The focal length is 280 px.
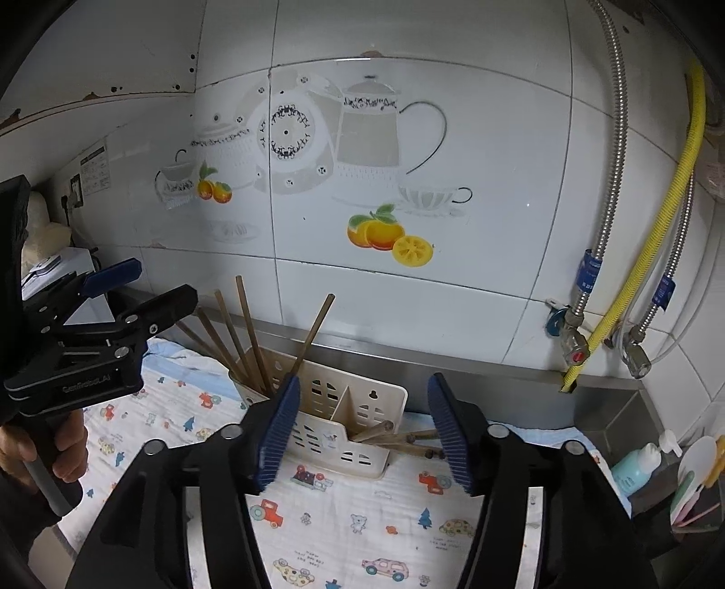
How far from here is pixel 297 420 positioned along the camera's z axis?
0.887 ft

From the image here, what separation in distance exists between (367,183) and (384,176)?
2.0 centimetres

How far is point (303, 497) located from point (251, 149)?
1.449 ft

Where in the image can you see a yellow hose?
(670, 213)

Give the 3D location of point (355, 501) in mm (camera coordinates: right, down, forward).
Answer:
(-7, 248, 296)

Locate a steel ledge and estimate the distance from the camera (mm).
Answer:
(453, 360), 368 mm

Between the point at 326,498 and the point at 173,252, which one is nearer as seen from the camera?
the point at 326,498

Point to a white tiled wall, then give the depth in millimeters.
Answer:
(498, 136), 216 millimeters

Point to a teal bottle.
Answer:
(636, 466)

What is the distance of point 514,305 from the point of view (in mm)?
312

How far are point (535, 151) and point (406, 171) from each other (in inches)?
5.63

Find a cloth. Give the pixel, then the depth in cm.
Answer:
(344, 512), 28.2 cm

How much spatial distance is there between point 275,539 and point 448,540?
0.21 m

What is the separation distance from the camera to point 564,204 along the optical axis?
0.755ft

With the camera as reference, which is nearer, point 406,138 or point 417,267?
point 406,138

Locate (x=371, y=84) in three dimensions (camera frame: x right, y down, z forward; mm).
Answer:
(10, -227, 216)

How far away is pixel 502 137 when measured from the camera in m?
0.22

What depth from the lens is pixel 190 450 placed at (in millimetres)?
68

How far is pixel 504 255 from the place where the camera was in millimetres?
283

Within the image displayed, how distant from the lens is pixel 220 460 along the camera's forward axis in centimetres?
6.6

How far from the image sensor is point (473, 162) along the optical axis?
239mm

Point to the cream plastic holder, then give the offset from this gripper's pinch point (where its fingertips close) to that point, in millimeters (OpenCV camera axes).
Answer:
[362, 407], offset (0, 83, 192)

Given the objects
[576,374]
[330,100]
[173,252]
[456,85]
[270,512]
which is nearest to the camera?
[456,85]
